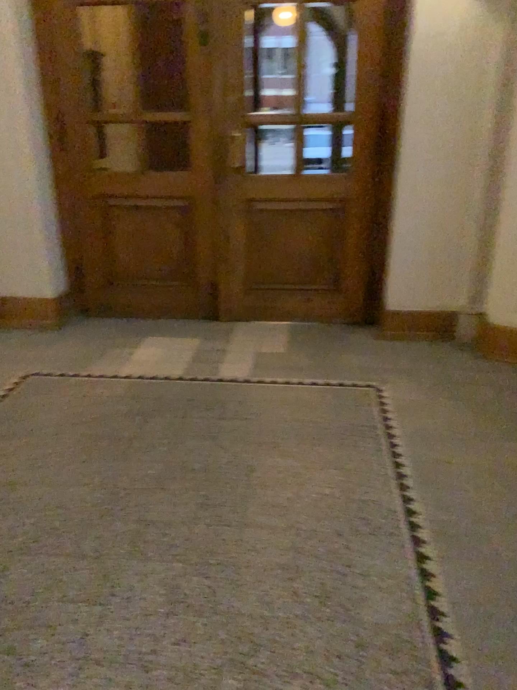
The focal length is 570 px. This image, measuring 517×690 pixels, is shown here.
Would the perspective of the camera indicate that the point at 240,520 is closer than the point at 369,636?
No

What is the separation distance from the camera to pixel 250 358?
11.9 feet

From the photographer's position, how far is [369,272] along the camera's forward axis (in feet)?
13.6

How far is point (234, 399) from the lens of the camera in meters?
3.13

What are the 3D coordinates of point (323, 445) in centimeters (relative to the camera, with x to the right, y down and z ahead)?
(31, 51, 270)

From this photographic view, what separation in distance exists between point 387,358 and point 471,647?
2.10 m

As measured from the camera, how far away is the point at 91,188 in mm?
4020

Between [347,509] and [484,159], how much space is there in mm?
2345

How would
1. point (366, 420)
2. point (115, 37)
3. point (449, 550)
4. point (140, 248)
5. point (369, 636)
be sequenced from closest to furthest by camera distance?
point (369, 636)
point (449, 550)
point (366, 420)
point (115, 37)
point (140, 248)

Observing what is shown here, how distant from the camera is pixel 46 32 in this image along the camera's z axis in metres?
3.59

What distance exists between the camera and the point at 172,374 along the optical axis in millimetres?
3418

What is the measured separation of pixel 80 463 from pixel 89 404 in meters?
0.57

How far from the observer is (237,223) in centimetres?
405

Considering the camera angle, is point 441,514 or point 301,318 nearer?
point 441,514

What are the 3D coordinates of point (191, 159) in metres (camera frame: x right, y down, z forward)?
(-0.45, -1.22, 3.92)

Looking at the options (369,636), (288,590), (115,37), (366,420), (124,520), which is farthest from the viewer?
(115,37)

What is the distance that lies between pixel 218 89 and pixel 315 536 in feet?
9.52

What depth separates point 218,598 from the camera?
6.08 feet

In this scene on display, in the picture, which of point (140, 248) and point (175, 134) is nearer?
point (175, 134)

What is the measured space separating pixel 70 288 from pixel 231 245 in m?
1.24

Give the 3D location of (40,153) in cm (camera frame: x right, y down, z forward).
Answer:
(-150, -127, 394)

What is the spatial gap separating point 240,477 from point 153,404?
81 cm

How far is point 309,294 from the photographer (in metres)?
4.20
